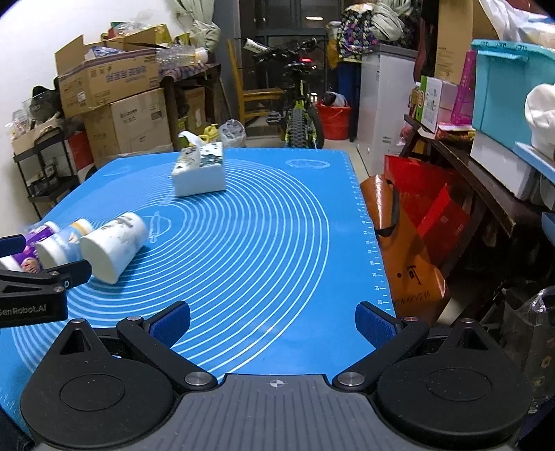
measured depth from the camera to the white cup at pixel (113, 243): 255 millimetres
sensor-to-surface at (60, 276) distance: 130 millimetres
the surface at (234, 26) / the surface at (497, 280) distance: 2605 millimetres
